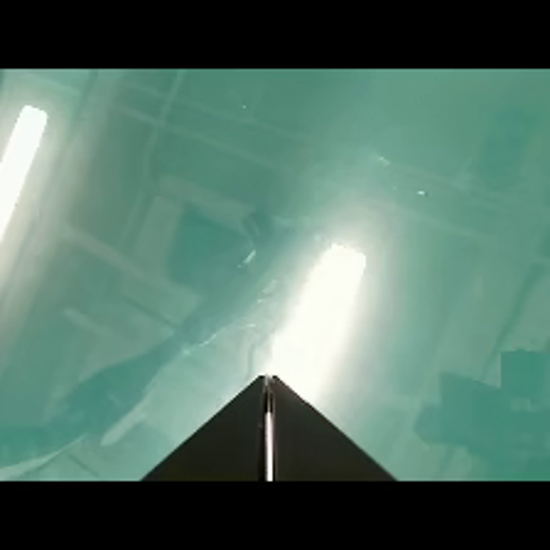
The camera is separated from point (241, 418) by 13.4 cm.
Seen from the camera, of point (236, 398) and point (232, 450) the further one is point (236, 398).
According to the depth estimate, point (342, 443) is 12.0 cm from the camera.
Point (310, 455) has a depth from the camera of 11.3 cm.
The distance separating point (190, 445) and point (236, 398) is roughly 3.1 cm.
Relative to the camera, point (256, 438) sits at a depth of 13.2 cm.
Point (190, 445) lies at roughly 11.9 cm from the camera.
